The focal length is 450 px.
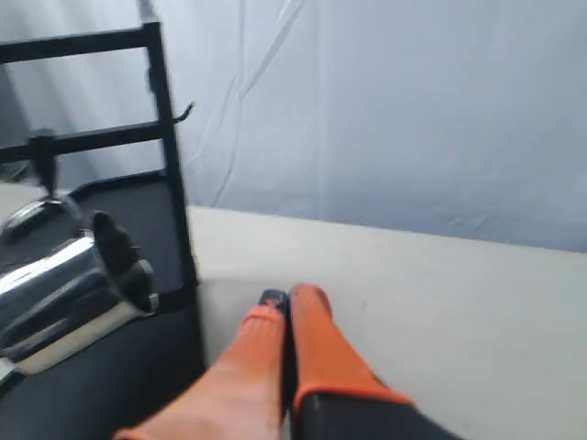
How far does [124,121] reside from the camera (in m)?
0.91

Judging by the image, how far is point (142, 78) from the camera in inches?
33.37

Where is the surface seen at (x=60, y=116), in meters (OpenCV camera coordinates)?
(-0.488, -0.180, 0.962)

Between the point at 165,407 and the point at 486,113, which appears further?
the point at 486,113

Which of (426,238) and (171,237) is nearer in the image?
(171,237)

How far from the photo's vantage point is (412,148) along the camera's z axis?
74.6 centimetres

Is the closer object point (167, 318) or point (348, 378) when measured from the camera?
point (348, 378)

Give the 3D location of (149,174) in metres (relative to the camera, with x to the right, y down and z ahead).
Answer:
(-0.183, -0.035, 0.579)

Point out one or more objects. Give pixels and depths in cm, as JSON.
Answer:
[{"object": "mug", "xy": [64, 293], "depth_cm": 26.8}, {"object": "rack post", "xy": [175, 183], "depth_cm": 32.9}]

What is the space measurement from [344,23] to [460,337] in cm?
46.8

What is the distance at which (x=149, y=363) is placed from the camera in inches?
20.28

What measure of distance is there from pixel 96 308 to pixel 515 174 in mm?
655

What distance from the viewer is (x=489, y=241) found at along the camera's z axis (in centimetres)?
79.3

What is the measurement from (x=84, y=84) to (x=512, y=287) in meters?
0.84

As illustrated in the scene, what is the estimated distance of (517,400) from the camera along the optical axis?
488 millimetres

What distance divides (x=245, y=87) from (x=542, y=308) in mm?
562

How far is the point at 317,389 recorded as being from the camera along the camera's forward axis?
0.07 metres

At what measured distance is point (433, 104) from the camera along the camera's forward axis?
69.9cm
